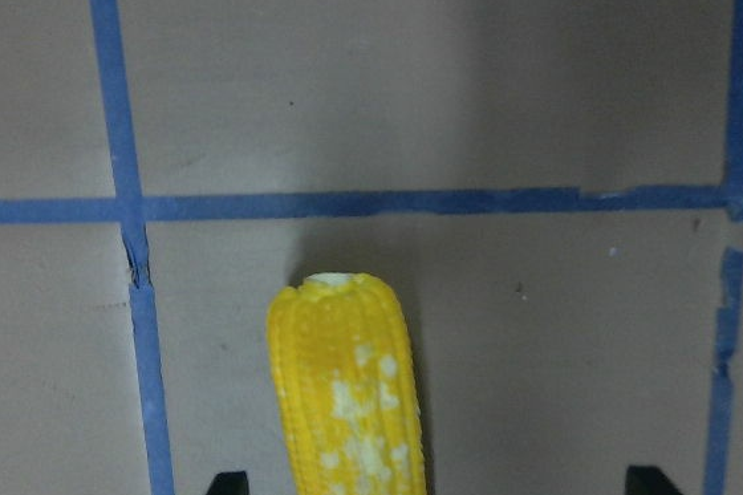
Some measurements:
the corn at pixel (337, 333) forward separation from the gripper tips along the gripper's axis ... 0.05 m
required lateral move for the corn at pixel (337, 333) ... left
up/down move to align with the corn at pixel (337, 333) (tool frame) ... 0.03 m up
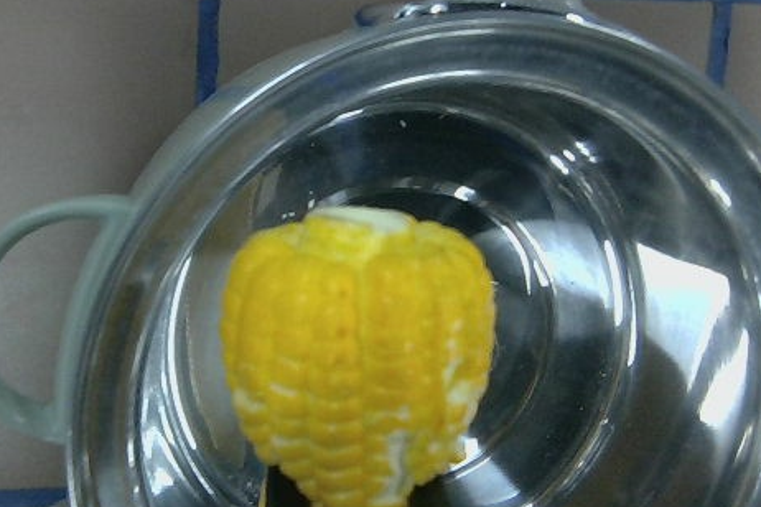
up/down move to align with the corn at pixel (358, 320) (tool frame) ... 0.04 m up
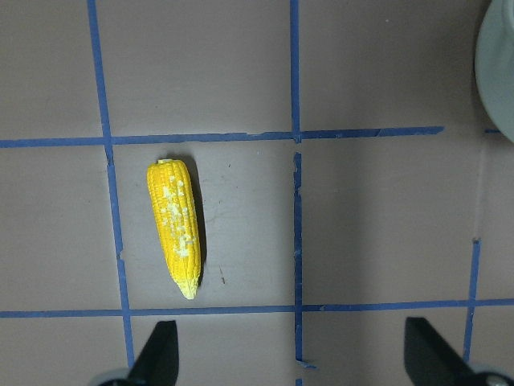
up/down move to align with the corn at pixel (169, 180) (tool frame) ... 0.04 m up
